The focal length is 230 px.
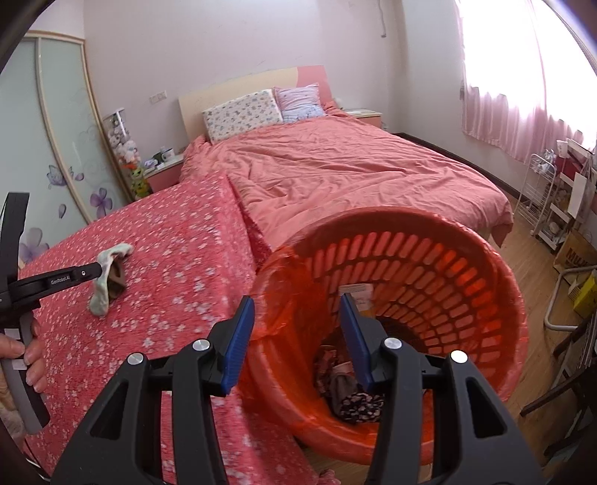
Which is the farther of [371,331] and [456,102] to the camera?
[456,102]

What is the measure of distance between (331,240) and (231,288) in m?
0.133

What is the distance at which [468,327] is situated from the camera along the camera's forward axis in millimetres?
217

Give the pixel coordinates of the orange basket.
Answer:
[500,283]

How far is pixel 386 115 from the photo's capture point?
95.68 inches

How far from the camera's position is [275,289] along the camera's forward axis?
21.7 centimetres

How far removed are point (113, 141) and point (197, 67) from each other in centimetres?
104.9

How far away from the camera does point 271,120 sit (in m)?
1.802

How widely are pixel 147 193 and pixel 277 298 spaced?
2.303 m

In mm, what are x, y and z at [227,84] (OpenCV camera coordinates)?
(-657, -1472, 1677)

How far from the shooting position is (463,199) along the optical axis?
66.8 cm

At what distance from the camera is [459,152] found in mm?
1899

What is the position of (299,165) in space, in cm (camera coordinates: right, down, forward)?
(0.4, -38.4, 108.1)

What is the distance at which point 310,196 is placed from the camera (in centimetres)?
79.7

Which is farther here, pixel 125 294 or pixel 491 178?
pixel 491 178

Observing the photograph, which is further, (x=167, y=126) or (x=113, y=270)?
(x=167, y=126)

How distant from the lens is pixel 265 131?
5.528 feet

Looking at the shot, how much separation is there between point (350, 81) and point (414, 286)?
2605 mm
